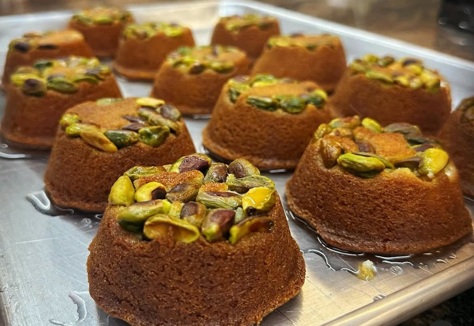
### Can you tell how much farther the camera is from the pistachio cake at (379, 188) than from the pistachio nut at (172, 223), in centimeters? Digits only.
5.3

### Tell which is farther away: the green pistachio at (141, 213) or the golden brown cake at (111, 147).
golden brown cake

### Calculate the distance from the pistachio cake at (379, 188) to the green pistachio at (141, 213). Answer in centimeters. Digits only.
9.9

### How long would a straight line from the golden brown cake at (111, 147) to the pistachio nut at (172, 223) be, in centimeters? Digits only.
8.5

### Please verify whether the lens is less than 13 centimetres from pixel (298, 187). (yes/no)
no

